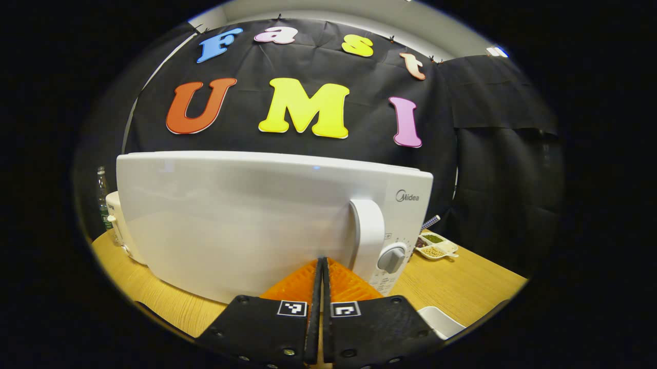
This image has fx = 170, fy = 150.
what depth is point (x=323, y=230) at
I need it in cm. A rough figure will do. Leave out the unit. 13
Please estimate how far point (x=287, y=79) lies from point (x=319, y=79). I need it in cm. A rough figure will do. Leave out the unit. 13
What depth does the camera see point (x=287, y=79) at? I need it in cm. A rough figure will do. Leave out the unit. 51
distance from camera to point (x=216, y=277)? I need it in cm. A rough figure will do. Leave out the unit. 12
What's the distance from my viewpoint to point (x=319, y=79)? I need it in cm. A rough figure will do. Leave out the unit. 54
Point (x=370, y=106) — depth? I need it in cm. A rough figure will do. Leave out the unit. 60
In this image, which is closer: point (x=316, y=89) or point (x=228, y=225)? point (x=228, y=225)
